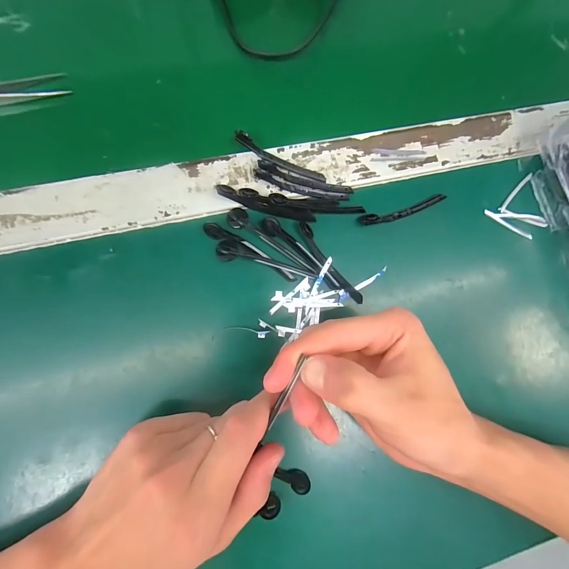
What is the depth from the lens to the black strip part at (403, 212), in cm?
24.2
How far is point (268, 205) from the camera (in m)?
0.222
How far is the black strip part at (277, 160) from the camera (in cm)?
23.2
